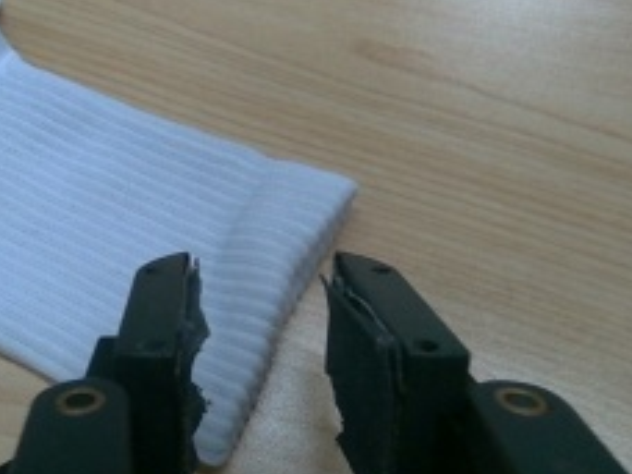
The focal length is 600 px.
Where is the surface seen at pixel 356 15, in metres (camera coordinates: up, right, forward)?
(0.063, 0.010, 0.180)

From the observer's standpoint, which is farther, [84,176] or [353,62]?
[353,62]

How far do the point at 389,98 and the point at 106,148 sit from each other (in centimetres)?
7.6

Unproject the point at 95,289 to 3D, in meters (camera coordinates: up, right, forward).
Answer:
(-0.012, -0.052, 0.135)

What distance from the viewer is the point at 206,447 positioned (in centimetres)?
11.8

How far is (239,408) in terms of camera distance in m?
0.12

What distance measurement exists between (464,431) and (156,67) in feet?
0.44

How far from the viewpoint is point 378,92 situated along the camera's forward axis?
0.551 feet

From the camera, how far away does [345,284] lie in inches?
3.74

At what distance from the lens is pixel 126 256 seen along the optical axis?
140 millimetres

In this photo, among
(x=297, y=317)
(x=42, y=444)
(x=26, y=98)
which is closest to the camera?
(x=42, y=444)

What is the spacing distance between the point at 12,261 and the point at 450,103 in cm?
11.9

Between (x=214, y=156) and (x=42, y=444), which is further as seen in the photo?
(x=214, y=156)

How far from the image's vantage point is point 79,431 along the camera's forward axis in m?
0.06

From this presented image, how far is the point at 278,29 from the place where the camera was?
0.18m

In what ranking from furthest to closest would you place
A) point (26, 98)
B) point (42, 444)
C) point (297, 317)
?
1. point (26, 98)
2. point (297, 317)
3. point (42, 444)

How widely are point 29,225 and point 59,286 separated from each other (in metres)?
0.02

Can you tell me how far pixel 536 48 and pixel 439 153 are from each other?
0.148 feet

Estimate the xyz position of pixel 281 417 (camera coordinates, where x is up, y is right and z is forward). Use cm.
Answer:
(-3.8, -0.8, 12.6)

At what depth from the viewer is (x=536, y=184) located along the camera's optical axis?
0.518ft

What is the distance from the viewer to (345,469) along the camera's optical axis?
12.2cm

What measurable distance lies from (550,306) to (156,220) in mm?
92

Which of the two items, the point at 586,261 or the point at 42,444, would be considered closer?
the point at 42,444
